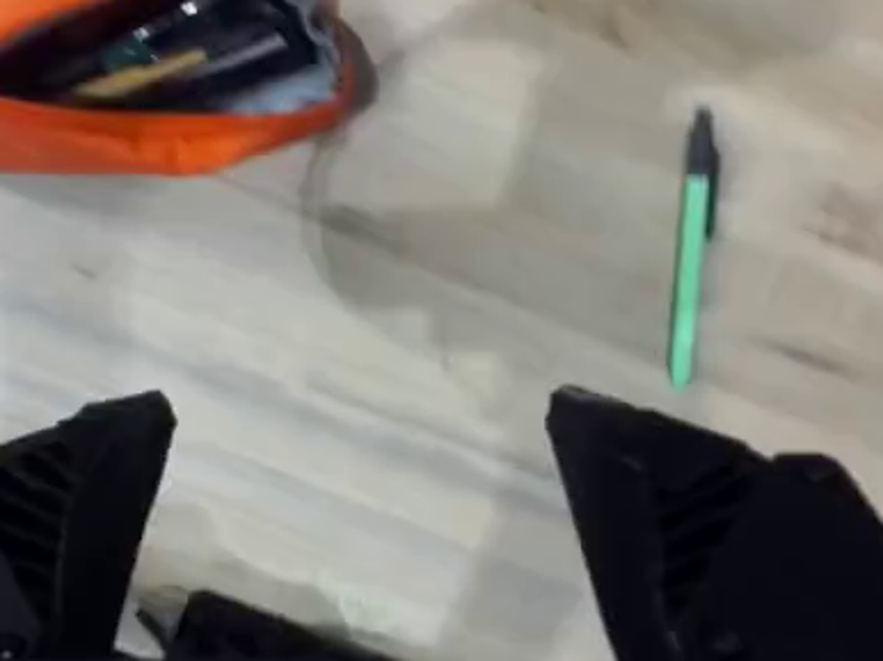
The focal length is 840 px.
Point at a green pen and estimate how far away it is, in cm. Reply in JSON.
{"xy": [701, 158], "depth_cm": 40.5}
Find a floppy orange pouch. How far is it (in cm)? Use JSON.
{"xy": [110, 65], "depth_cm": 38.7}
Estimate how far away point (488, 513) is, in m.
0.489
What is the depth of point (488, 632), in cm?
51.7
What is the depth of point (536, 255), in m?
0.435
